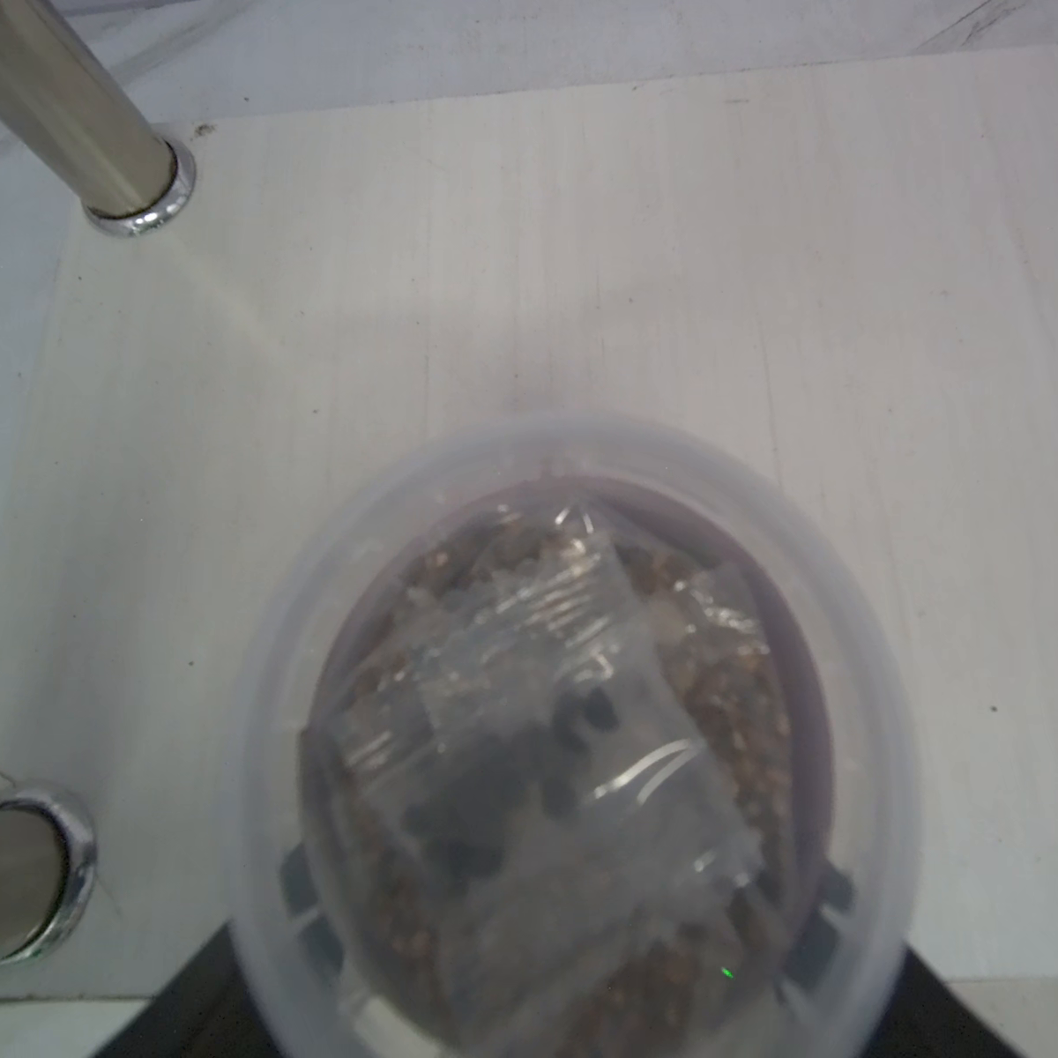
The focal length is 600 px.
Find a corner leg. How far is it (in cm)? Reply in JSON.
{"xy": [96, 138], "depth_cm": 14.0}
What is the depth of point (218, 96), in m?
0.257
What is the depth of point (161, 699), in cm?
12.5
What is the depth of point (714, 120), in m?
0.156
